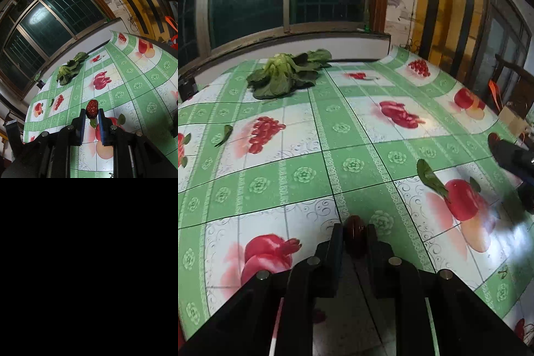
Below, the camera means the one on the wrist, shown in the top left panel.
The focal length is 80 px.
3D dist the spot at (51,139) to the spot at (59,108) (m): 0.270
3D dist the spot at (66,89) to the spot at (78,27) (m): 1.267
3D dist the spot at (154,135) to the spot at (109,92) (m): 0.156
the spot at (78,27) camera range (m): 1.136
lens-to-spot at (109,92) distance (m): 0.221
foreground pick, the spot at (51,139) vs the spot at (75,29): spot at (51,139)
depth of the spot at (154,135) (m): 0.090
